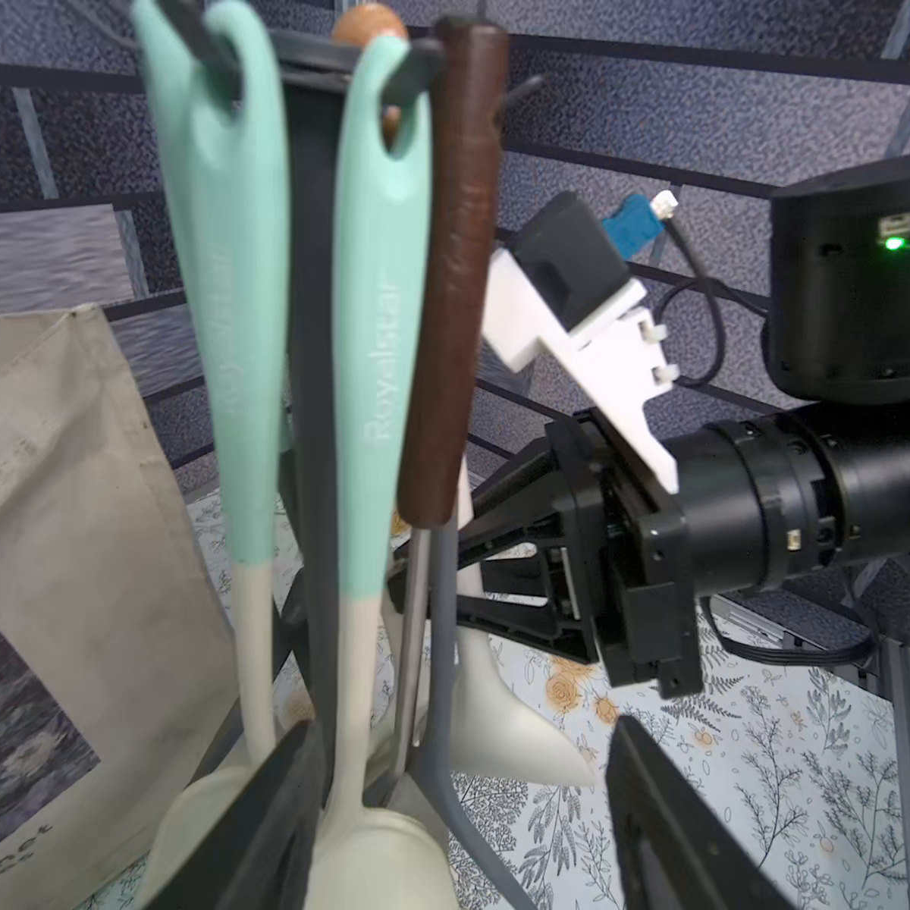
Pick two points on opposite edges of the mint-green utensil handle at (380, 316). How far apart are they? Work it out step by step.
Real size ≈ 1.7 cm
Edge pixels: (333, 315), (419, 318)
Size in the image = √((419 - 333)² + (318 - 315)²) = 86 px
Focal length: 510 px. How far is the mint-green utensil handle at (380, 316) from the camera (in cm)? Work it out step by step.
Distance from the camera = focal length · real size / size in the image = 510 · 1.7 / 86 = 10.1 cm
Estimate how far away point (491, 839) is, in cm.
35.4
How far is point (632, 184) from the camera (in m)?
0.50
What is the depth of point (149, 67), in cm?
9.5
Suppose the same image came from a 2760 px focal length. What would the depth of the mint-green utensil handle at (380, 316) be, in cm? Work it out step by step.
Distance from the camera = focal length · real size / size in the image = 2760 · 1.7 / 86 = 54.6 cm
